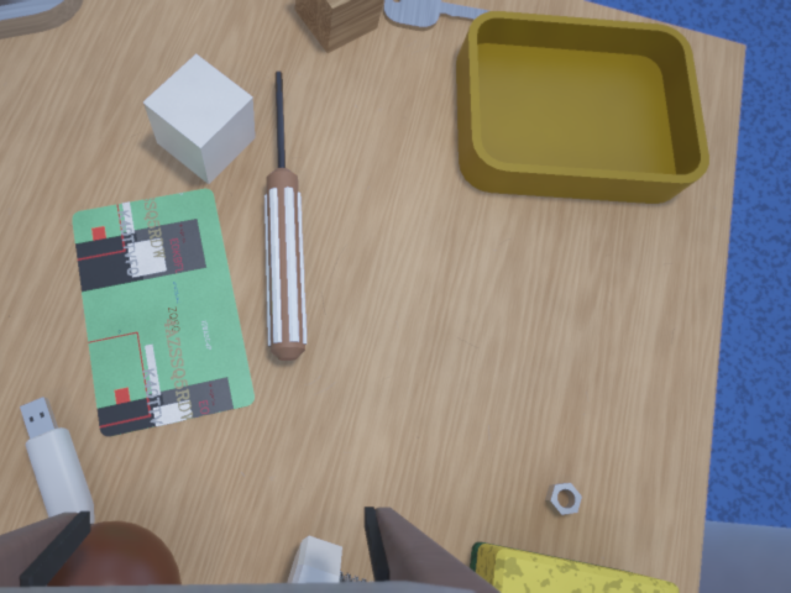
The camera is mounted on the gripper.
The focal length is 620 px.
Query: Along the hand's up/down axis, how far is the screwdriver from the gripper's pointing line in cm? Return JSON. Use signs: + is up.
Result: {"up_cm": 6.1}
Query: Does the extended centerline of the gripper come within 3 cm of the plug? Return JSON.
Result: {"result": false}
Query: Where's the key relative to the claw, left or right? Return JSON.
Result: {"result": "right"}
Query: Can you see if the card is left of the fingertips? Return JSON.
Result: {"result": true}
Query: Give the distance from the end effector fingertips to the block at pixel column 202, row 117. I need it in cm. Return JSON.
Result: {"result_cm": 14.0}
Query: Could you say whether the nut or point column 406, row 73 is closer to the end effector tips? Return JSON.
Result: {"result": "nut"}
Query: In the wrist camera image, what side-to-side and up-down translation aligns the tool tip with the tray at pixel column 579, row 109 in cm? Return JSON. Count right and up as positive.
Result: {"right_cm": 13.0, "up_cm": 12.1}
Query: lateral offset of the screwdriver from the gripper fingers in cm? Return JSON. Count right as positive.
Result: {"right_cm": 0.9}
